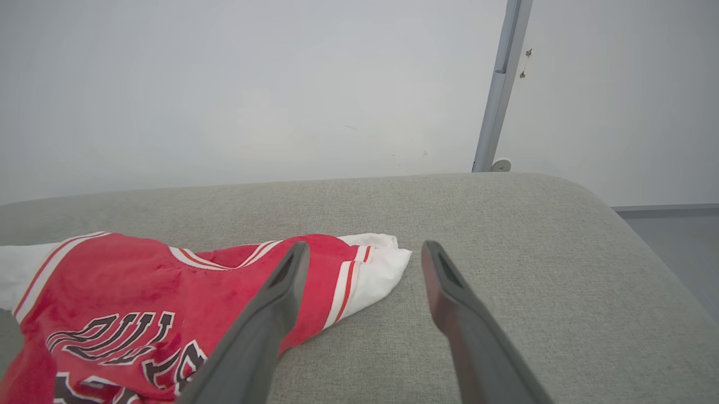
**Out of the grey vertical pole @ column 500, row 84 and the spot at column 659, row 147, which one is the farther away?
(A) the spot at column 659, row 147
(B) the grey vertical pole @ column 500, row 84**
A

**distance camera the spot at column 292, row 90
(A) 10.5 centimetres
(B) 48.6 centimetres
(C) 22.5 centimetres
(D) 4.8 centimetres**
B

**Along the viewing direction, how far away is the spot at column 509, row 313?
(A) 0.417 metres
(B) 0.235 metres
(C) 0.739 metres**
B

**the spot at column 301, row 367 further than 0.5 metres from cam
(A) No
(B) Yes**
A

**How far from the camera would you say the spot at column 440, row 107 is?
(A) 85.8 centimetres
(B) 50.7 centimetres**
B

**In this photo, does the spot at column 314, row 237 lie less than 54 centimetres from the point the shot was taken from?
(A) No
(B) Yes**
B

